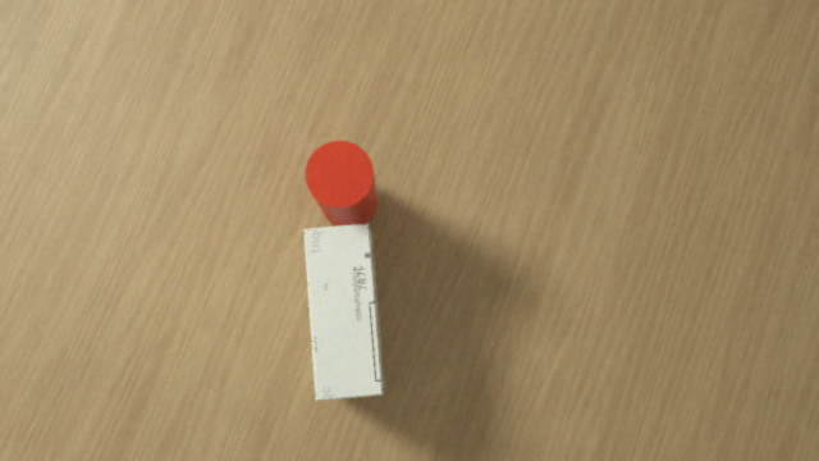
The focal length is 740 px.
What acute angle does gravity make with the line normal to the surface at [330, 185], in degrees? 0 deg
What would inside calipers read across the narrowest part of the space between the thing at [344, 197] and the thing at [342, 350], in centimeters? 0.7 cm
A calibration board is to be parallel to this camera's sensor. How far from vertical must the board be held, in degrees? 82 deg
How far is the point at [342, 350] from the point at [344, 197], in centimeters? 7.8 cm
